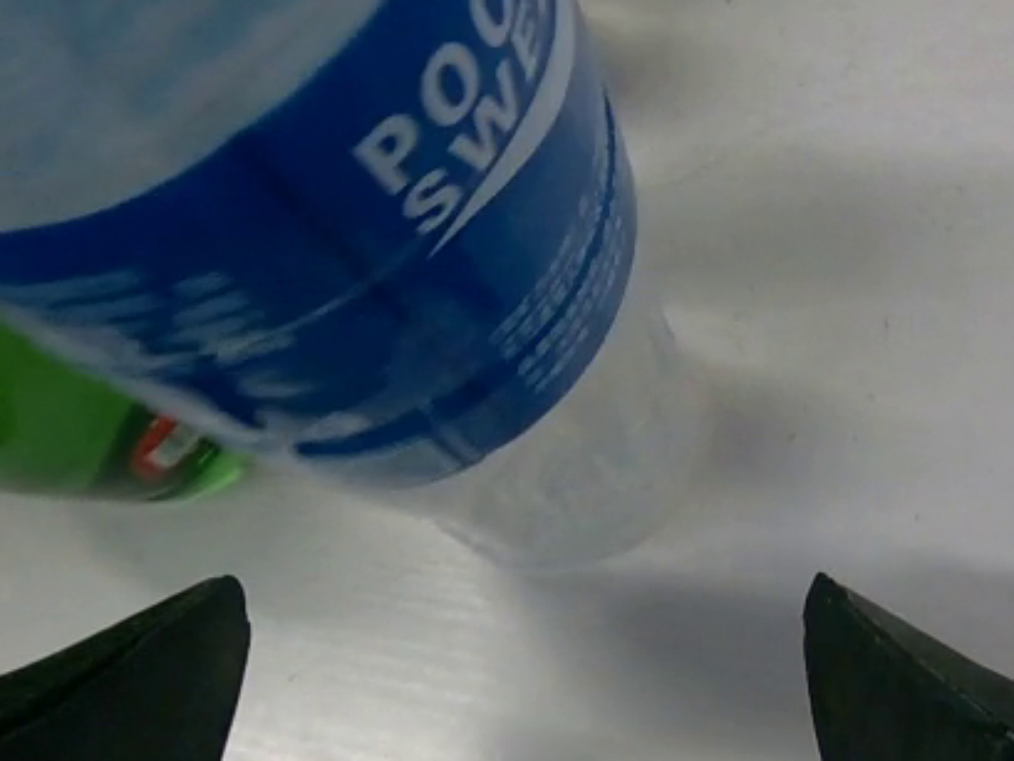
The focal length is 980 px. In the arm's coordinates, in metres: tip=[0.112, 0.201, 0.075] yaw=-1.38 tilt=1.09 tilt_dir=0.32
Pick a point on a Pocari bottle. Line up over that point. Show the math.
Pocari bottle: at (363, 221)
Where the gripper would land: (606, 631)
Error right in the image ≈ 0.011 m (measured parallel to the ground, though from here the point appears left of the landing spot)
Error up in the image ≈ 0.023 m
Image right, in the arm's axes = (cos(yaw), sin(yaw)) = (cos(-1.38), sin(-1.38)) = (0.190, -0.982)
Image up, in the arm's axes = (-sin(yaw), cos(yaw)) = (0.982, 0.190)
Move = error right × image right + error up × image up = 0.011 × (0.190, -0.982) + 0.023 × (0.982, 0.190) = (0.025, -0.006) m
Goal = tip + move = (0.112, 0.201) + (0.025, -0.006) = (0.137, 0.195) m
Distance to move = √(0.025² + (-0.006)²) = 0.026 m
Lined up before moving (within 0.02 m)? 0.026 ≥ 0.02, so no
